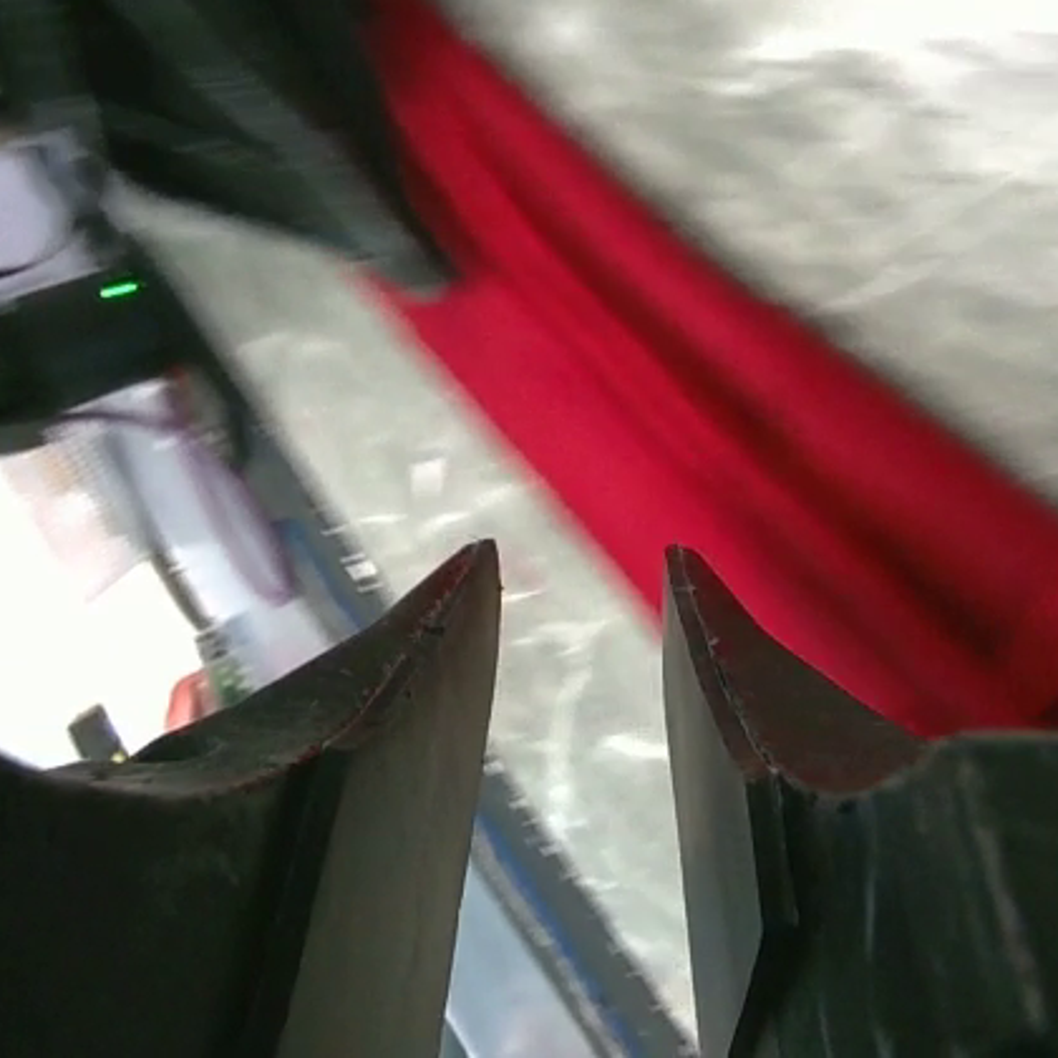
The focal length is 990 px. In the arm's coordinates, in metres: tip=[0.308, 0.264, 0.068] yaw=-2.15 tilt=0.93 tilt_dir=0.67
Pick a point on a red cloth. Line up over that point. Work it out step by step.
Red cloth: at (683, 416)
Going straight down, the gripper lands at: (764, 473)
Error right in the picture ~ -0.019 m
Error up in the picture ~ 0.003 m
Picture right, in the arm's axes = (cos(yaw), sin(yaw)) = (cos(-2.15), sin(-2.15)) = (-0.547, -0.837)
Picture up, in the arm's axes = (-sin(yaw), cos(yaw)) = (0.837, -0.547)
Move = error right * picture right + error up * picture up = -0.019 * (-0.547, -0.837) + 0.003 * (0.837, -0.547) = (0.013, 0.014) m
New position = tip + move = (0.308, 0.264) + (0.013, 0.014) = (0.321, 0.278) m
Distance to move = sqrt(0.013**2 + 0.014**2) = 0.019 m
Lined up before moving (within 0.02 m)? 0.019 < 0.02, so yes
